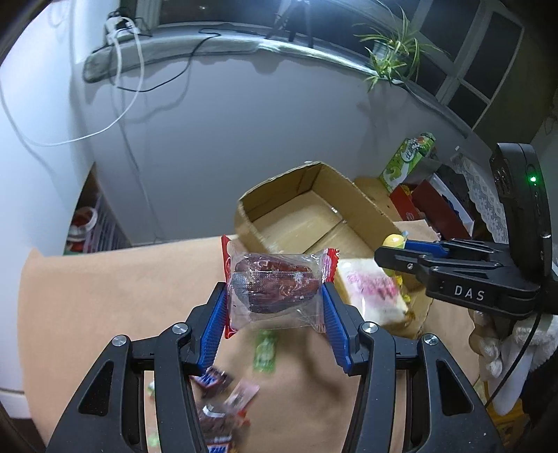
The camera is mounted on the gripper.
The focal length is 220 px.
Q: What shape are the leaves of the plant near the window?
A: Long and narrow
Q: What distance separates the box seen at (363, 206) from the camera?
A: approx. 29.9 cm
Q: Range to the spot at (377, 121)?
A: approx. 61.3 cm
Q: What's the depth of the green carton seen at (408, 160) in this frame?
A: approx. 71.5 cm
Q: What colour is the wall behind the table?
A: Grey
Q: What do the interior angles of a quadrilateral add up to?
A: The interior angles of a quadrilateral add up to 360 degrees.
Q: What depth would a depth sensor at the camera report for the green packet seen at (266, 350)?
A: approx. 20.7 cm
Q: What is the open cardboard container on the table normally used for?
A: Holding or carrying items
